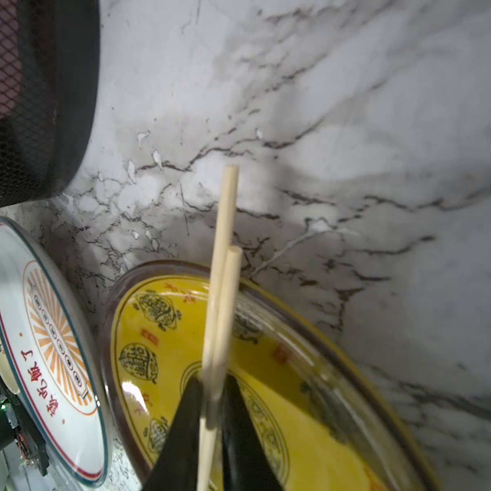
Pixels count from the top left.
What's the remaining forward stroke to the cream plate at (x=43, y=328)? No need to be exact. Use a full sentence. The forward distance from the fingertips along the approach axis to the cream plate at (x=43, y=328) is 5 in.
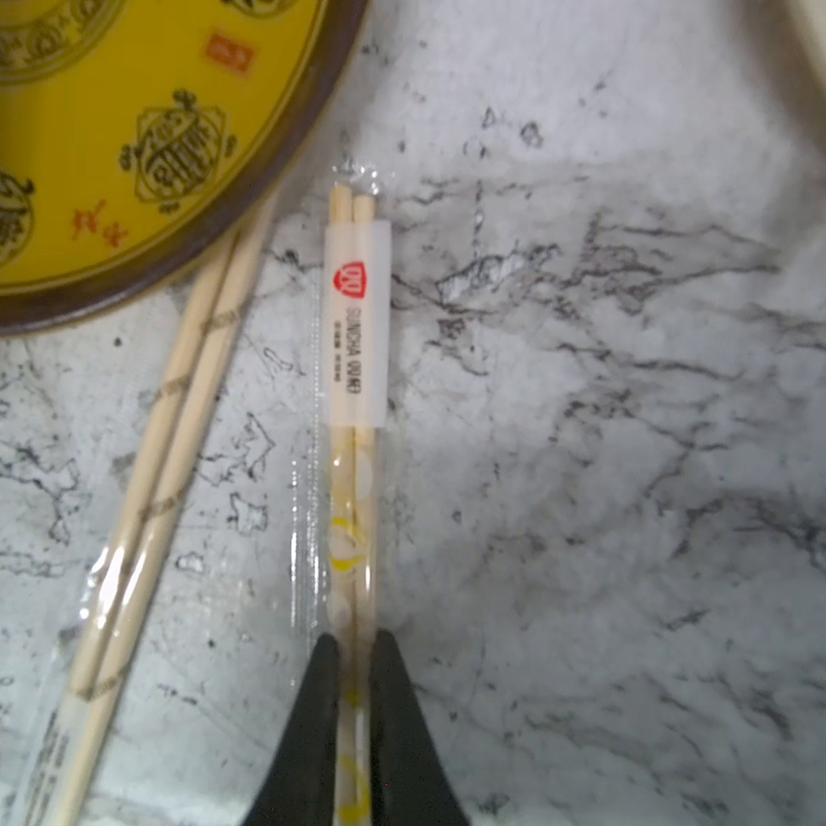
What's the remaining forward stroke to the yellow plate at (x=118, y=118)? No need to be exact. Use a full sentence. The forward distance from the fingertips along the approach axis to the yellow plate at (x=118, y=118) is 2 in.
